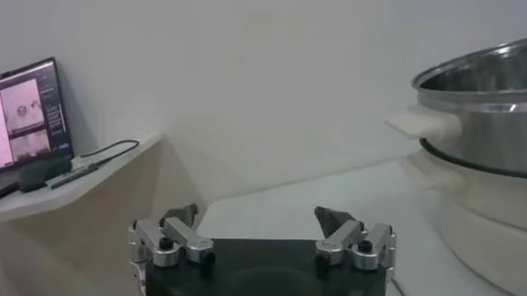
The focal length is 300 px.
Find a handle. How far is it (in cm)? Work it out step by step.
Position in the image: (422, 123)
Edges: (388, 119), (461, 126)
Size in the image = sqrt((461 - 388)^2 + (126 - 119)^2) = 73 px
True size ≈ 8.1 cm
Distance from the camera = focal length * true size / size in the image = 300 * 8.1 / 73 = 33.3 cm
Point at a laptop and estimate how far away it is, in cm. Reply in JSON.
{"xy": [8, 117], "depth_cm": 78.8}
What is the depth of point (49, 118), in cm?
76.3
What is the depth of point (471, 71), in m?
0.42
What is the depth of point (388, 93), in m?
0.65
